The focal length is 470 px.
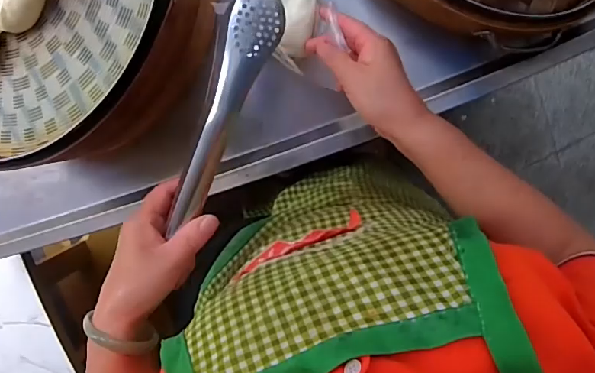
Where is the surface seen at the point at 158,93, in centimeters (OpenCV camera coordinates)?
(-15.4, -10.3, 50.1)

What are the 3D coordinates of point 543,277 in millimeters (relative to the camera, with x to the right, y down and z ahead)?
(166, 67, 282)

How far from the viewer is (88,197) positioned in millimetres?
656

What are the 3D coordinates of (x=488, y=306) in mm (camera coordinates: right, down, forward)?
(113, 73, 254)

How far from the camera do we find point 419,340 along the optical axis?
250mm

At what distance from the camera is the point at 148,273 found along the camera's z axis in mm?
369

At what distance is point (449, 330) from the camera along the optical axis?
25.1 cm

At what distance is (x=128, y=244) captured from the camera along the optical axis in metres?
0.377

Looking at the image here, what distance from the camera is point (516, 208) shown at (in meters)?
0.406

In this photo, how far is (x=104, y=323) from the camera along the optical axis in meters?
0.368

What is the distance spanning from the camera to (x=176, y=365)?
0.977 ft

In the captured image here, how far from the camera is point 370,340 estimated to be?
25.5cm
